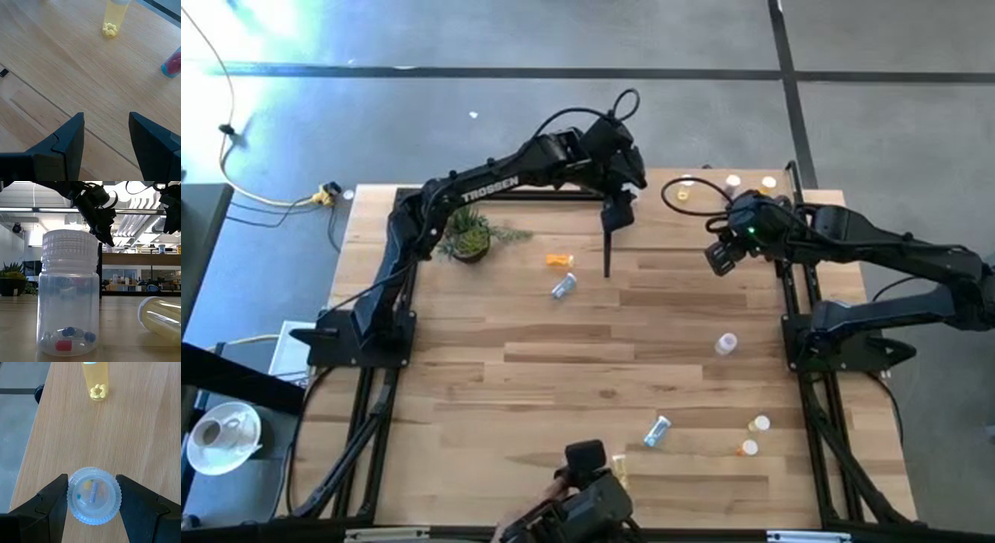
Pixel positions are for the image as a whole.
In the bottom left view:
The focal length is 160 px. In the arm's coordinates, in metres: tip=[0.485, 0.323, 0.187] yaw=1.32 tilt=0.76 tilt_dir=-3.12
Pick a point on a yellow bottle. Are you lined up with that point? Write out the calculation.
Yellow bottle: at (96, 379)
Where the gripper would land if it went straight down: (95, 482)
Gap right in the picture ≈ 0.004 m
Gap up in the picture ≈ 0.099 m
Picture right, in the arm's axes = (cos(yaw), sin(yaw)) = (cos(1.32), sin(1.32)) = (0.248, 0.969)
Picture up, in the arm's axes = (-sin(yaw), cos(yaw)) = (-0.969, 0.248)
Move = gap right × picture right + gap up × picture up = 0.004 × (0.248, 0.969) + 0.099 × (-0.969, 0.248) = (-0.095, 0.028) m
Goal = tip + move = (0.485, 0.323) + (-0.095, 0.028) = (0.390, 0.351) m
Length of the move = √((-0.095)² + 0.028²) = 0.099 m
Lined up (within 0.02 m)? 0.099 ≥ 0.02, so no
